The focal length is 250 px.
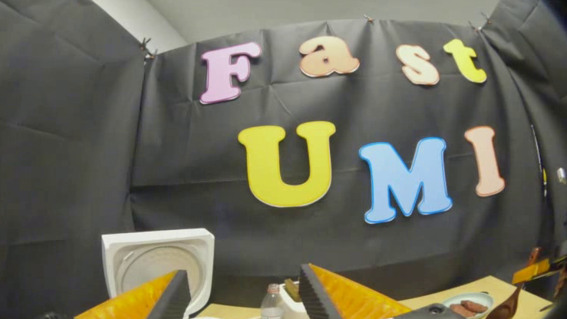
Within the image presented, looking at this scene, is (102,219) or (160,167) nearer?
(102,219)

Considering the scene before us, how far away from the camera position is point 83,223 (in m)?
0.622

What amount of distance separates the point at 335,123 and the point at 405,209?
0.443m

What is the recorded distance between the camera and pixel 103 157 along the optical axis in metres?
0.782

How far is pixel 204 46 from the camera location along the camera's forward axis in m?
1.093

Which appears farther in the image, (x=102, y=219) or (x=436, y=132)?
(x=436, y=132)

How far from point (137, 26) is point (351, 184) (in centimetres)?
225.8

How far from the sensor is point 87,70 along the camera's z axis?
2.230 feet

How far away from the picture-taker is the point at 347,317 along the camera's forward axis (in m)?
0.086

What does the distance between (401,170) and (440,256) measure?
0.415 metres

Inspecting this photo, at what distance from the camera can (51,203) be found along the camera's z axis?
1.628 feet

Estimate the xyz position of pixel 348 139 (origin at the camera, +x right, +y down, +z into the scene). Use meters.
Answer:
(0.243, -0.084, 0.882)

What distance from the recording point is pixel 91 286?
1.865 ft

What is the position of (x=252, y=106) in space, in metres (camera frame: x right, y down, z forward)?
(-0.118, -0.241, 0.944)

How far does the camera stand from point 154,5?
1805 mm

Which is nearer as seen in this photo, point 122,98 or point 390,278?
point 390,278

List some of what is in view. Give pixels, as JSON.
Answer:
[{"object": "spoon", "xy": [502, 314]}]

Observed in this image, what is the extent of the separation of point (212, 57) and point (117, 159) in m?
0.703
